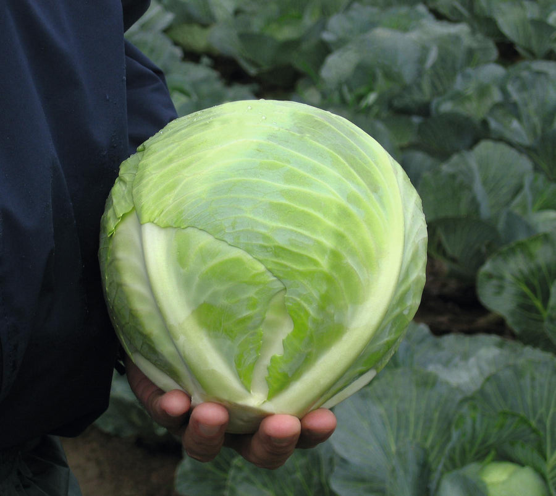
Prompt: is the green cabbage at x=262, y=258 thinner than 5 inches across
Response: no

